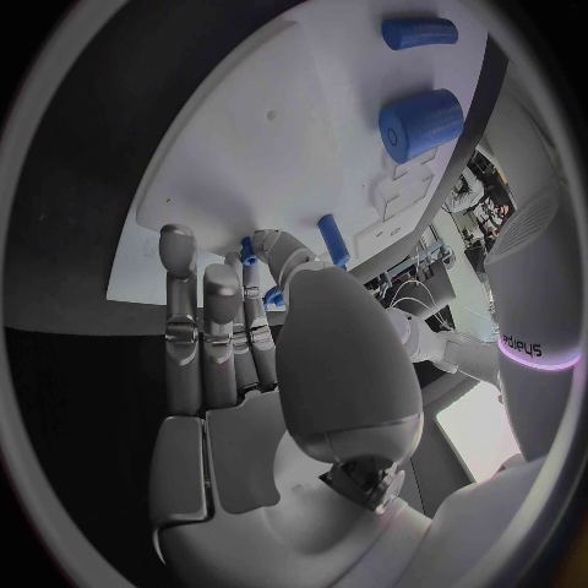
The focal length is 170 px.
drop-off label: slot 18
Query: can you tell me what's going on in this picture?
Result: a grey robot hand is reaching over a pale work surface with several blue pieces on it, seen through a round fisheye view.
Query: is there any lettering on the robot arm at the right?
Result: yes, there is
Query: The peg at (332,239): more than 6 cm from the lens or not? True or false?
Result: true
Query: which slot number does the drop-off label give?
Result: the label says slot 18.
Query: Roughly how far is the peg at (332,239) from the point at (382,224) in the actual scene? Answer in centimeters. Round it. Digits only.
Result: 14
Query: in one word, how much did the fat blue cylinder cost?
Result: unknown
